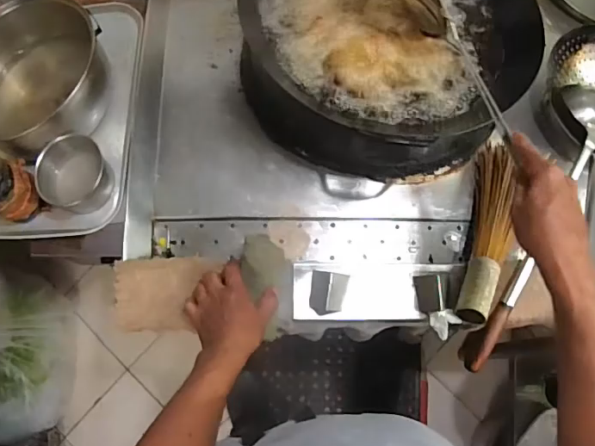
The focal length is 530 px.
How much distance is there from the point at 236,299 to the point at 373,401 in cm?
83.4

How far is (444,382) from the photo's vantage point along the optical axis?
1.430 m

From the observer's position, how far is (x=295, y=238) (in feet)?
2.638

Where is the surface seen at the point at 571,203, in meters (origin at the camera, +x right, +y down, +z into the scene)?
(0.248, -0.023, 0.436)

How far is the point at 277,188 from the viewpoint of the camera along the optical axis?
81.8 centimetres

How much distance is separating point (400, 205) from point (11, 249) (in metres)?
1.137

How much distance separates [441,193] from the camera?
81.8cm

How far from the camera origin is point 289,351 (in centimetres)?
140.9

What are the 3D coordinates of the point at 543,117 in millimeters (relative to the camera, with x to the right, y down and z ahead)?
(424, -190, 837)

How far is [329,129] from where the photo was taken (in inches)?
28.46

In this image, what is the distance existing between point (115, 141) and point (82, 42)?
0.209 meters

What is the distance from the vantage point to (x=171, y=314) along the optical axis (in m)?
0.746

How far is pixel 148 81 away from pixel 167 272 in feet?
1.078

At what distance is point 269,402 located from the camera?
54.69 inches

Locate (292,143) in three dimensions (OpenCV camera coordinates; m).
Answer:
(-0.008, -0.123, 0.809)

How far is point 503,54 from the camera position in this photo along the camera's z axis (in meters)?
0.726
